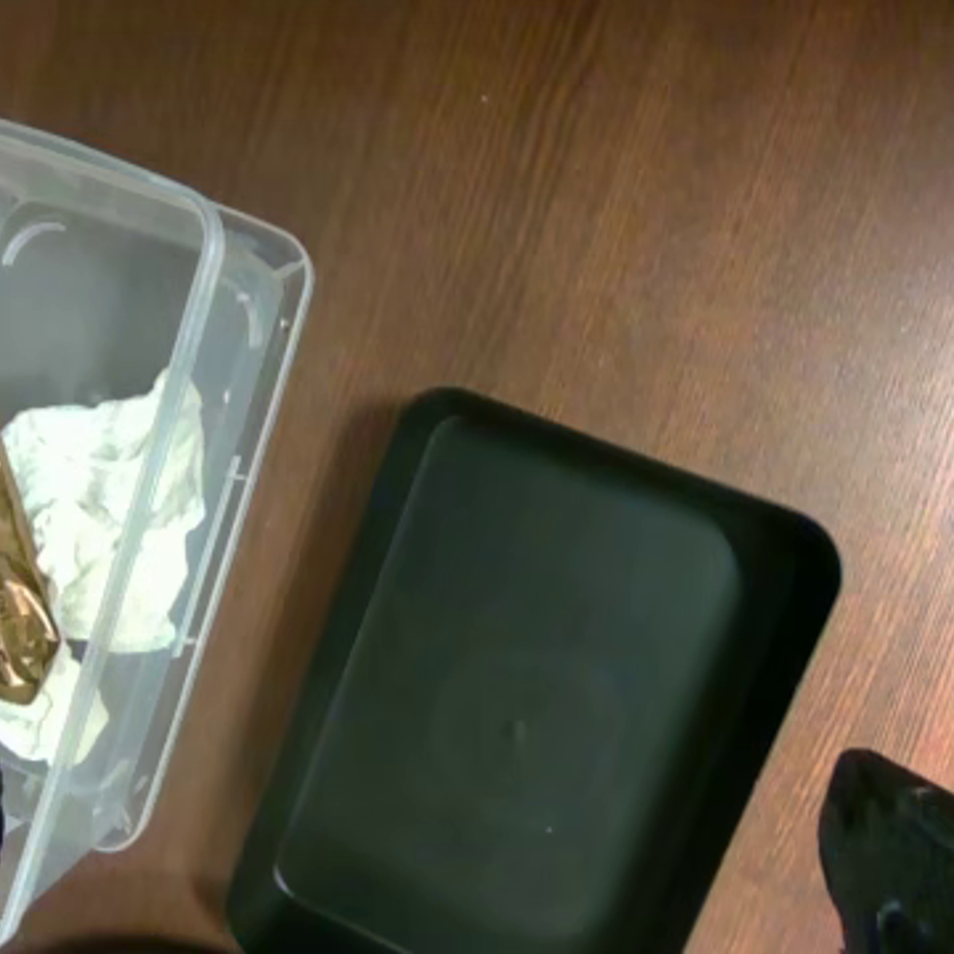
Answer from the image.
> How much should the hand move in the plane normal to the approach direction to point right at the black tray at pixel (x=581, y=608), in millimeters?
You'd move 77 millimetres right and 142 millimetres down.
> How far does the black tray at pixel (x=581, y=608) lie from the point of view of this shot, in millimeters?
It's 384 millimetres away.
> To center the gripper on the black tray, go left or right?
Should be right.
